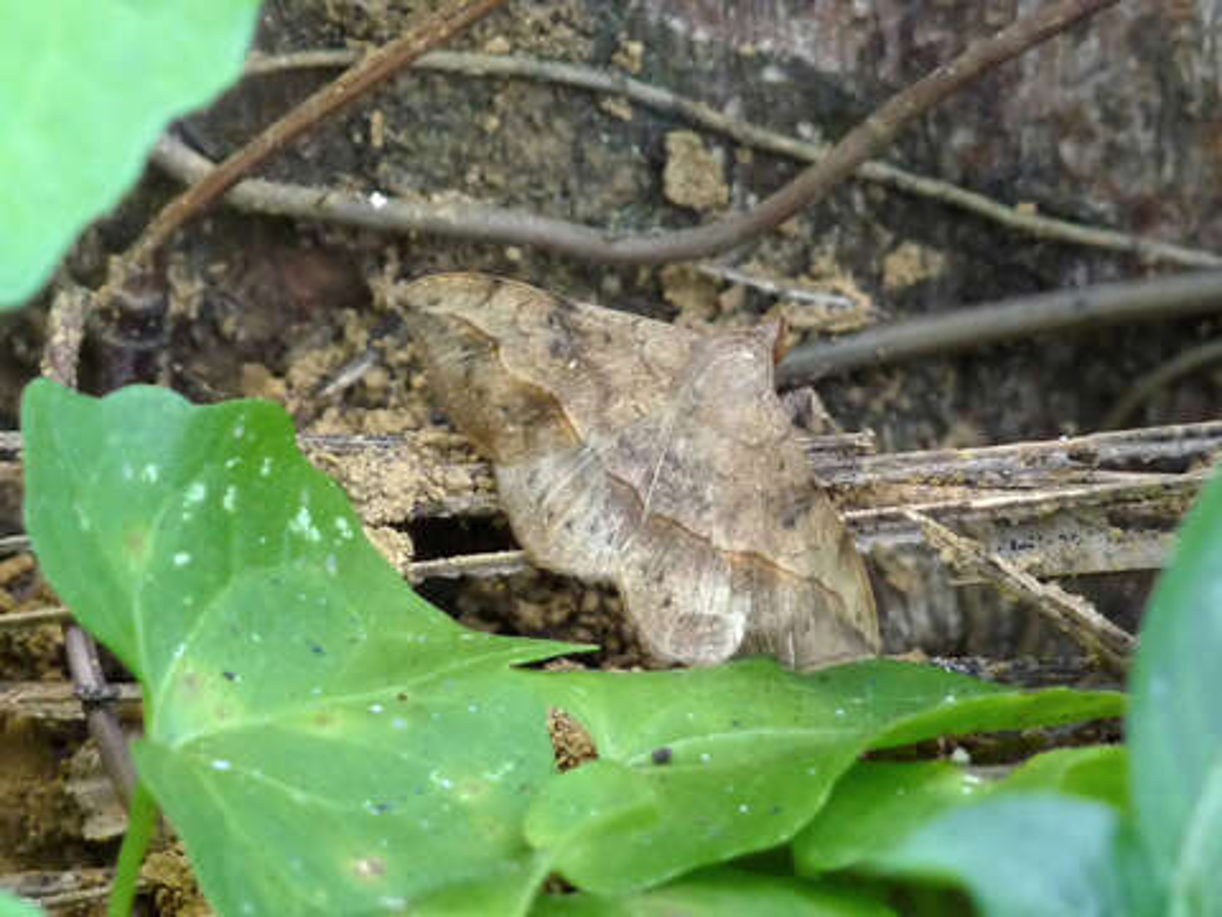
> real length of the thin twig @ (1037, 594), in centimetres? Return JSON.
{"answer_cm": 2.2}
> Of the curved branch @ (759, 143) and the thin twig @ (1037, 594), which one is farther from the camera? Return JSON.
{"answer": "curved branch"}
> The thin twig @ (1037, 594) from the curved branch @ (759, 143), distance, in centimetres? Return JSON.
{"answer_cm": 6.6}
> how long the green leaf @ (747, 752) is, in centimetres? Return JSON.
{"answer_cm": 4.4}
